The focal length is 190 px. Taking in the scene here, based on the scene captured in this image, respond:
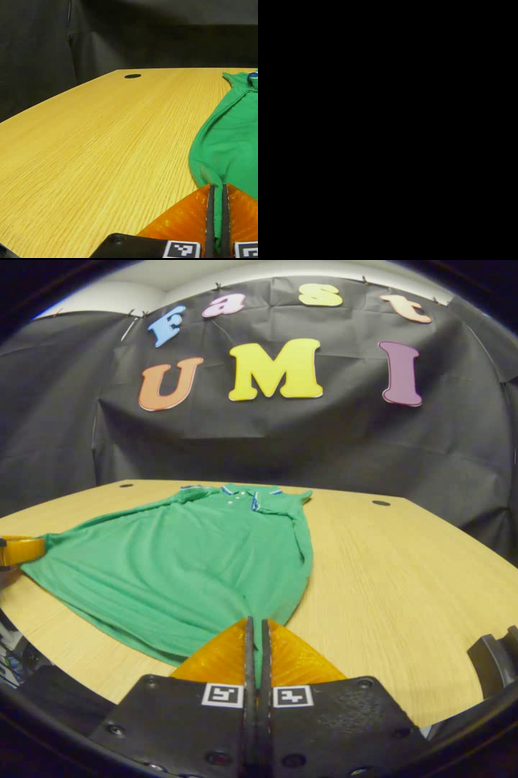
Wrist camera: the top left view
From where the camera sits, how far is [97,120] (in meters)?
0.337

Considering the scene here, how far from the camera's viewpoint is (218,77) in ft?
1.455

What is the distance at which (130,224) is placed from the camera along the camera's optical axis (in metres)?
0.149

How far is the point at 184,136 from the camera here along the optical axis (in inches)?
9.62

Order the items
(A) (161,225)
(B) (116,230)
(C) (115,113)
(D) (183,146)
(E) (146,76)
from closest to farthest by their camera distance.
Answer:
1. (A) (161,225)
2. (B) (116,230)
3. (D) (183,146)
4. (C) (115,113)
5. (E) (146,76)

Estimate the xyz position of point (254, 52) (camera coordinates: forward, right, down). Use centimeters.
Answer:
(47.8, 39.9, -29.3)

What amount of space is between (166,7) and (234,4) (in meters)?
0.245

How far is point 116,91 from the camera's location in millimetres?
465

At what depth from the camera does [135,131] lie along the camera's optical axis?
283 millimetres

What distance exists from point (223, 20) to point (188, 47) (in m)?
0.165

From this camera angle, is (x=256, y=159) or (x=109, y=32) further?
(x=109, y=32)

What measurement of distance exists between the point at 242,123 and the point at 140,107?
0.624 feet

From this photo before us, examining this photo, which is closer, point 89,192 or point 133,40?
point 89,192

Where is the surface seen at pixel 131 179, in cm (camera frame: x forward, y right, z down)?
(19.8, -0.2, 6.1)

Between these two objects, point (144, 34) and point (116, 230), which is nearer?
point (116, 230)

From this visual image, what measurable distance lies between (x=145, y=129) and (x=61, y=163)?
137mm

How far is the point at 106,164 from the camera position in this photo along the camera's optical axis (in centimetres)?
22.8

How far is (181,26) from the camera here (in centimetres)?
55.5

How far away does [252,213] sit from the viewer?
0.297 ft

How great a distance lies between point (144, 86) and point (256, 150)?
343mm

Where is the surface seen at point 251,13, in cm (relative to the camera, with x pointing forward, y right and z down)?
(40.7, 35.4, -43.0)

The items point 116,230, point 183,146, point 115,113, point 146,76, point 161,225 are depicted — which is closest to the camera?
point 161,225

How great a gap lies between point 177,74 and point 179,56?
0.153 m
